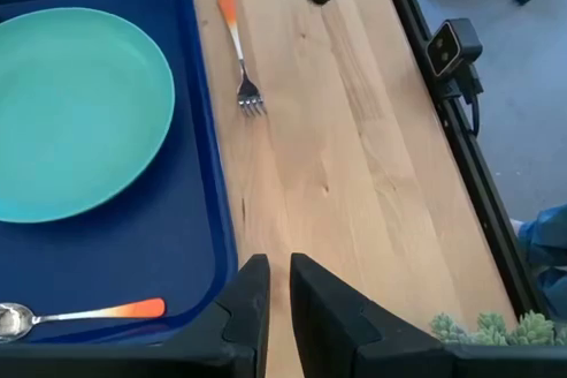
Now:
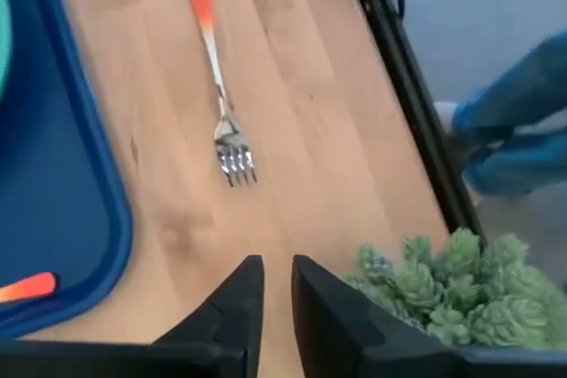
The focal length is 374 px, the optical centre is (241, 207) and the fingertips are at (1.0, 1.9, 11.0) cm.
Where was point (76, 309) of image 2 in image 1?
[174, 332]
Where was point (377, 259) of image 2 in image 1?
[454, 329]
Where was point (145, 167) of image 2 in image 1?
[250, 227]
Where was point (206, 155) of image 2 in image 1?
[301, 224]
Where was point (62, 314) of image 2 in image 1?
[164, 335]
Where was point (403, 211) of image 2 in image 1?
[473, 297]
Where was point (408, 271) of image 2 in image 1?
[486, 336]
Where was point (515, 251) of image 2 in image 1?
out of view
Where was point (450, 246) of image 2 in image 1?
[524, 323]
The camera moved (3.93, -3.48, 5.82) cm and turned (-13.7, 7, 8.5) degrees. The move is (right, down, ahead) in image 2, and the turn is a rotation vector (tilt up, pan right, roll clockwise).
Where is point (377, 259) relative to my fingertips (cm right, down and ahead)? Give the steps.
Same point in image 1: (454, 329)
Lens distortion: small
Corrected for the turn = (454, 329) rotated by (13.7, -7, -8.5) degrees = (398, 206)
Shift in y = 206 - 259 = -53 px
Pixels from centre = 206 - 207 = -1 px
Depth = (focal length * move down - pixels from centre * move ahead) / shift = (374 * (-3.48) - (-1) * 5.82) / (-53) = (-1301.52 - (-5.82)) / (-53) = -1295.7 / (-53) = 24.4 cm
Right of the camera = (x - centre x) * depth / focal length = (377 - 241) * 24.4 / 374 = 8.9 cm
Down from the camera = (y - centre y) * depth / focal length = (259 - 207) * 24.4 / 374 = 3.4 cm
Offset = (right, down, depth) - fingertips = (8.9, 3.4, 24.4) - (1.0, 1.9, 11.0) = (7.9, 1.5, 13.4) cm
Is that point where the fingertips would close? no
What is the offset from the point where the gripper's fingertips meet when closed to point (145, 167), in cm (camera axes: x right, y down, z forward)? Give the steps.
Same point in image 1: (250, 227)
Lens distortion: small
Corrected for the turn = (250, 227) rotated by (13.7, -7, -8.5) degrees = (200, 139)
Shift in x = 200 - 145 = 55 px
Pixels from centre = 200 - 241 = -41 px
Depth = (focal length * move right - pixels from centre * move ahead) / shift = (374 * 3.93 - (-41) * 5.82) / 55 = (1469.82 - (-238.62)) / 55 = 1708.44 / 55 = 31.1 cm
Right of the camera = (x - centre x) * depth / focal length = (145 - 241) * 31.1 / 374 = -8.0 cm
Down from the camera = (y - centre y) * depth / focal length = (167 - 207) * 31.1 / 374 = -3.3 cm
Offset = (right, down, depth) - fingertips = (-8.0, -3.3, 31.1) - (1.0, 1.9, 11.0) = (-9.0, -5.2, 20.1) cm
Is that point where the fingertips would close? no
